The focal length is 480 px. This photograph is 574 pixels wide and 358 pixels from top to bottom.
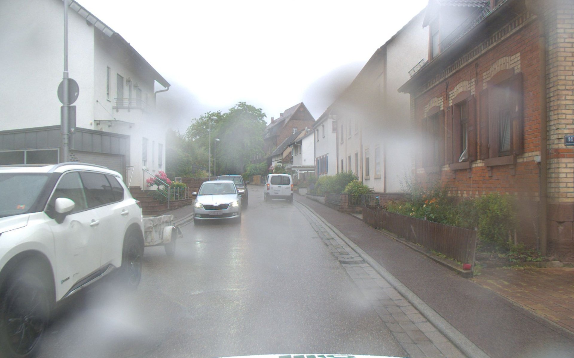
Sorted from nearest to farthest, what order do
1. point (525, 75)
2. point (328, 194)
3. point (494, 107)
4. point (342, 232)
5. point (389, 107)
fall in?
point (525, 75) → point (494, 107) → point (342, 232) → point (389, 107) → point (328, 194)

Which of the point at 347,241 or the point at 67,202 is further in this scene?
the point at 347,241

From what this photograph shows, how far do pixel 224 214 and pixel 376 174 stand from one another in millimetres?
9598

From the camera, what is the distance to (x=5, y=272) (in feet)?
11.7

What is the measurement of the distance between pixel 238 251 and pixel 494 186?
19.3 ft

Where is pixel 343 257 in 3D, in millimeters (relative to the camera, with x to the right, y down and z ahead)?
(1046, 1574, 9780)

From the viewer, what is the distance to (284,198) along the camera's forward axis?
31612 mm

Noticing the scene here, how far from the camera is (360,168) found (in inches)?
1108

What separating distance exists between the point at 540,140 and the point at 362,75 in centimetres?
1704

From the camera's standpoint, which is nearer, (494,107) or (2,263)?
(2,263)

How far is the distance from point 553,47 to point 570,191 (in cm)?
238

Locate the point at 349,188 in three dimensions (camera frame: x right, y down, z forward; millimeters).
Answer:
(2539, 550, 21425)

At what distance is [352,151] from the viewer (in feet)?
101

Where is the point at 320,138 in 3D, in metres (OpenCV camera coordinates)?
(2.94, -3.60, 48.51)

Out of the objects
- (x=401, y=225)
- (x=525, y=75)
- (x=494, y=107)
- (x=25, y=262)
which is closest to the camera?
(x=25, y=262)

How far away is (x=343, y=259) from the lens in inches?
378

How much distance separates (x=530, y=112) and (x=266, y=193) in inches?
878

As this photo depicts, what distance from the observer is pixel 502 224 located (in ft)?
29.2

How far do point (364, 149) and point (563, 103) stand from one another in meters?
18.8

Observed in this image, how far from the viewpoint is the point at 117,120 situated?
22.7 meters

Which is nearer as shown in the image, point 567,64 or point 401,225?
point 567,64

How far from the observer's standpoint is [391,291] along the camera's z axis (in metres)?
6.84

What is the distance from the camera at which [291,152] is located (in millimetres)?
75178
